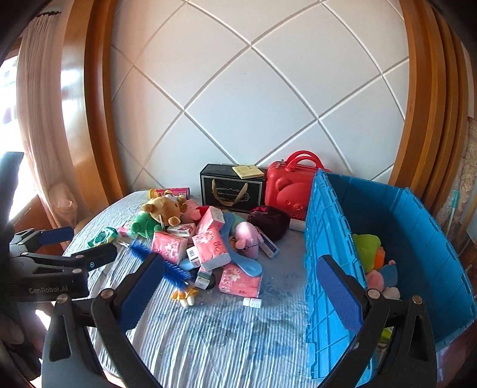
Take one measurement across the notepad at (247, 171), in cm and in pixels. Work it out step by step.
Actual size ≈ 11.7 cm
Endpoints: (234, 171), (262, 171)
Size in pixels = 262 − 234 = 28 px
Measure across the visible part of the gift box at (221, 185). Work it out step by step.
Actual size ≈ 27.6 cm
Endpoints: (199, 181), (262, 193)
Size in pixels = √((262 − 199)² + (193 − 181)²) = 64 px
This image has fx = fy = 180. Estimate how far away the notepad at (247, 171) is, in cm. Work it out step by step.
Distance from the camera = focal length × actual size / size in pixels = 180 × 11.7 / 28 = 75.2 cm
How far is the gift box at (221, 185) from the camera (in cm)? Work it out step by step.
Distance from the camera = focal length × actual size / size in pixels = 180 × 27.6 / 64 = 77.6 cm
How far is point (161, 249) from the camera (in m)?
0.571
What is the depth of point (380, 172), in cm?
72.7
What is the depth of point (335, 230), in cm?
33.2
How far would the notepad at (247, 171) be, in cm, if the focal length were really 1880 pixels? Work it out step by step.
Distance from the camera = focal length × actual size / size in pixels = 1880 × 11.7 / 28 = 785.6 cm
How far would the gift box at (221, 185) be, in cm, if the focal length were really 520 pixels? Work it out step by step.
Distance from the camera = focal length × actual size / size in pixels = 520 × 27.6 / 64 = 224.2 cm
